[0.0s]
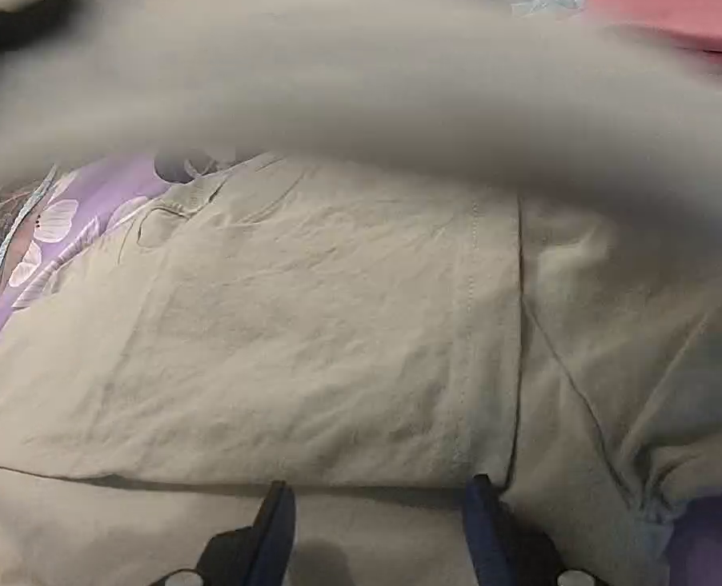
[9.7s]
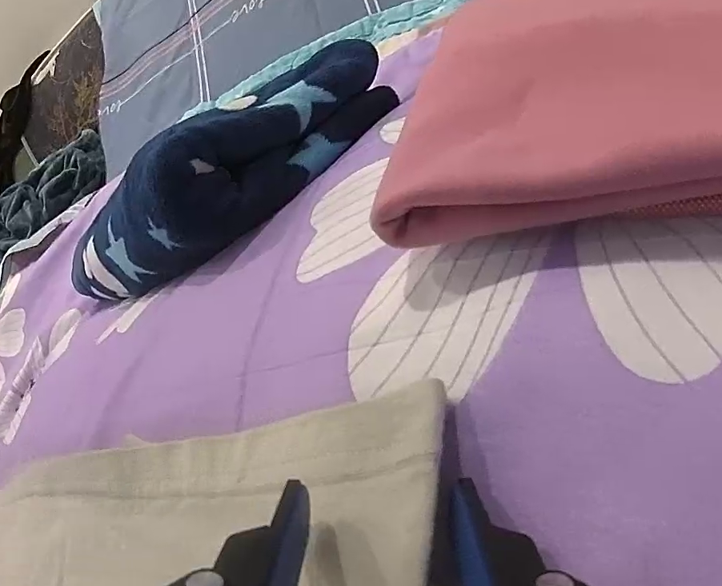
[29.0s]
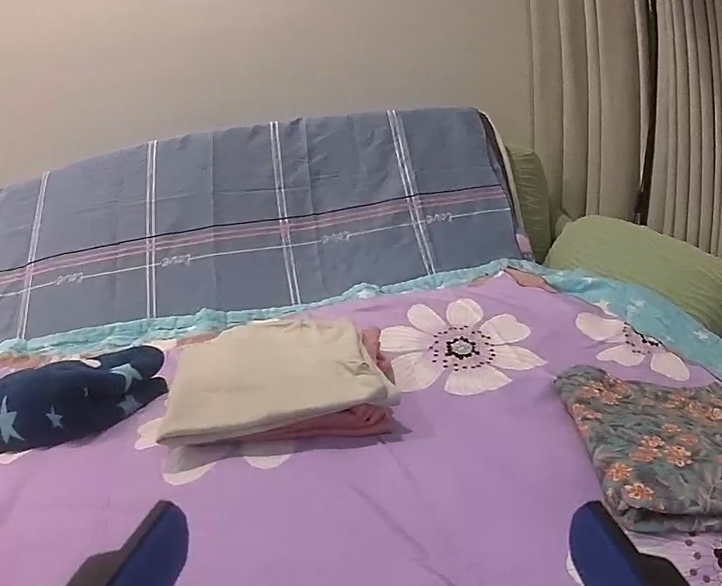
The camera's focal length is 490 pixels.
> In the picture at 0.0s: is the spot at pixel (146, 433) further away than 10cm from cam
Yep.
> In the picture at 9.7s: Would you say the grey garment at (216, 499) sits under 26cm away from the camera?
Yep.
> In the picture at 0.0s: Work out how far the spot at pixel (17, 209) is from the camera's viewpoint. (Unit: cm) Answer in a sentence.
The z-distance from the camera to the spot at pixel (17, 209) is 77.4cm.
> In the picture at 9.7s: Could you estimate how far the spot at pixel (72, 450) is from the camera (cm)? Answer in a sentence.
Along the camera's viewing axis, the spot at pixel (72, 450) is 24.5cm out.
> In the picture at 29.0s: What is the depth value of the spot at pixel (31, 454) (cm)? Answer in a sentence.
From where the picture was taken, the spot at pixel (31, 454) is about 43.8cm away.
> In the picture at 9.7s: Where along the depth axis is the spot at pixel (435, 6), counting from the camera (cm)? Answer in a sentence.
The camera sees the spot at pixel (435, 6) at a depth of 56.5cm.
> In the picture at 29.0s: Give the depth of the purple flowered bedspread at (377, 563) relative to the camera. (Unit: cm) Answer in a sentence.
The estimated depth of the purple flowered bedspread at (377, 563) from the camera is 28.5cm.
